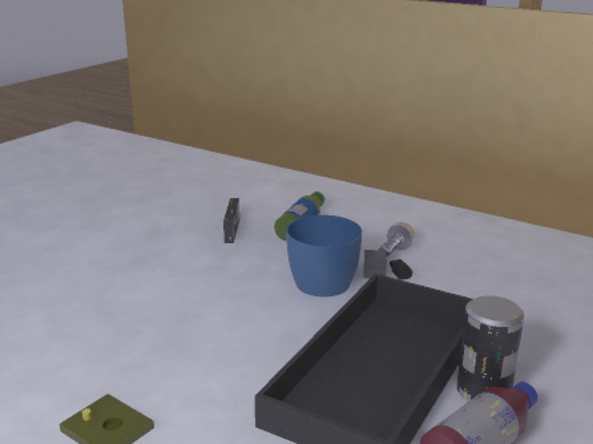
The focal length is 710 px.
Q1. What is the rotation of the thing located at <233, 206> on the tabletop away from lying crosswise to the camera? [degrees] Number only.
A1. 88

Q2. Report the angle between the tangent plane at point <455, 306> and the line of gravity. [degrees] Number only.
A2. 0

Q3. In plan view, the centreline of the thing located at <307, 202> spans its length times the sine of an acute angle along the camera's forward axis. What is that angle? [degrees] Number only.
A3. 67

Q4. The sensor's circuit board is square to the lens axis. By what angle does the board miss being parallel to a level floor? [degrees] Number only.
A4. 66

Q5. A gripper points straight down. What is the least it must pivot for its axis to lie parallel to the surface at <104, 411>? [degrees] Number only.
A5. 89

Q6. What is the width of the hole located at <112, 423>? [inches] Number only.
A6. 1

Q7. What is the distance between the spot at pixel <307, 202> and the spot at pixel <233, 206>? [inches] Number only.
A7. 5

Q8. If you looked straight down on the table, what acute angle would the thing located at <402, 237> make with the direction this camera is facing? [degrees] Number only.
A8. 31

